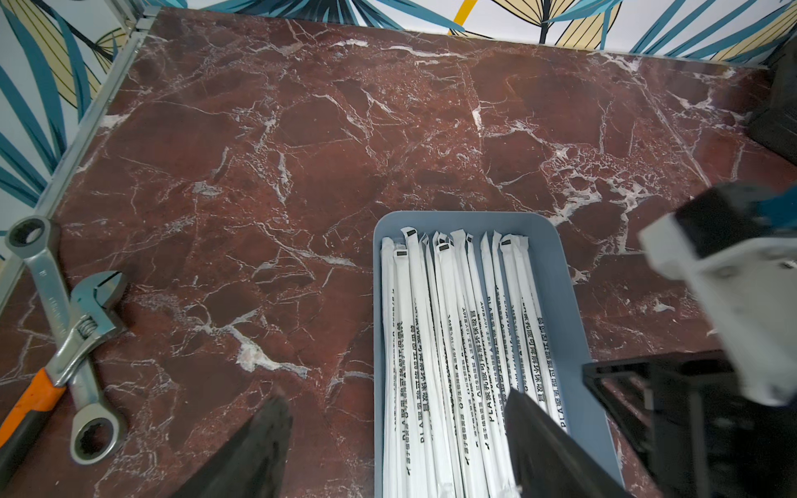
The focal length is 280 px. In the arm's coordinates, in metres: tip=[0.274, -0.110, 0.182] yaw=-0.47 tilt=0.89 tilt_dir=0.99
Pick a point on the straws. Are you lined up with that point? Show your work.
Straws: pixel (453, 323)
Going straight down, the gripper lands at: (374, 390)
Gap right in the image ≈ 0.074 m
Gap up in the image ≈ 0.052 m
Image right, in the arm's axes = (cos(yaw), sin(yaw)) = (cos(-0.47), sin(-0.47)) = (0.892, -0.453)
Image up, in the arm's axes = (-sin(yaw), cos(yaw)) = (0.453, 0.892)
Move = gap right · image right + gap up · image up = 0.074 · (0.892, -0.453) + 0.052 · (0.453, 0.892) = (0.090, 0.013) m
New position = tip + move = (0.274, -0.110) + (0.090, 0.013) = (0.364, -0.097) m
Length of the move = √(0.090² + 0.013²) = 0.091 m
Lined up (within 0.02 m)? 0.091 ≥ 0.02, so no
